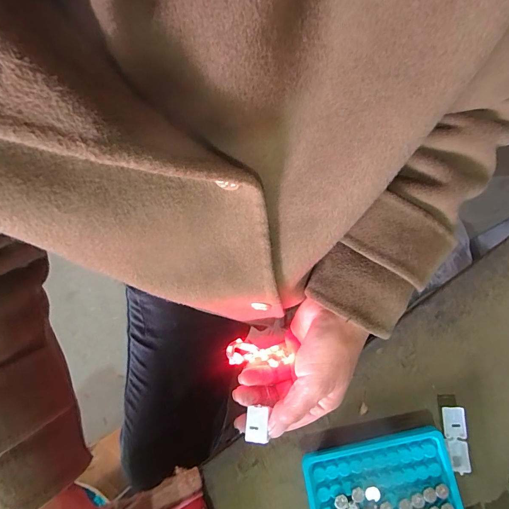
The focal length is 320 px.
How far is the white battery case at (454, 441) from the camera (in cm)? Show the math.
Endpoints: (452, 406), (460, 475)
True size ≈ 6.4 cm
Size in pixels = √((460 − 452)² + (475 − 406)²) = 69 px
Distance from the camera = focal length × true size / size in pixels = 320 × 6.4 / 69 = 29.7 cm
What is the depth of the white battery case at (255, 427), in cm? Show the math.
Endpoints: (258, 405), (256, 444)
True size ≈ 3.1 cm
Size in pixels = √((258 − 256)² + (444 − 405)²) = 39 px
Distance from the camera = focal length × true size / size in pixels = 320 × 3.1 / 39 = 25.4 cm
